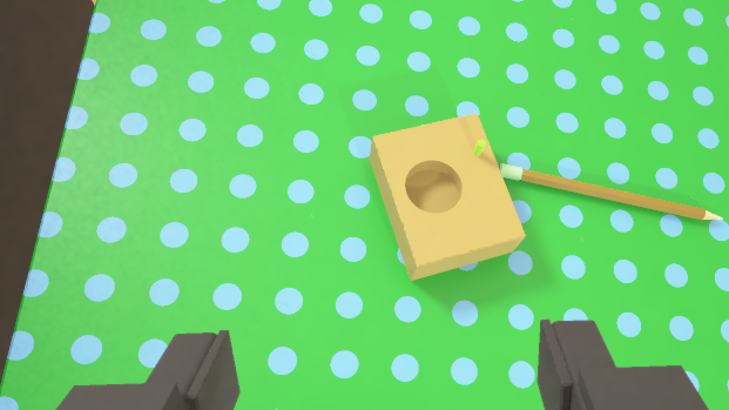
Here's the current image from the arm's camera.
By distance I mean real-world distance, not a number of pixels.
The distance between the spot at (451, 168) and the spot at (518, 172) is 5.0cm.
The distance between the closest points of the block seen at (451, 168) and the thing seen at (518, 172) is 0.8cm.
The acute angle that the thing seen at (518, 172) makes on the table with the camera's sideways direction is 11°.
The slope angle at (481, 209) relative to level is 0°.
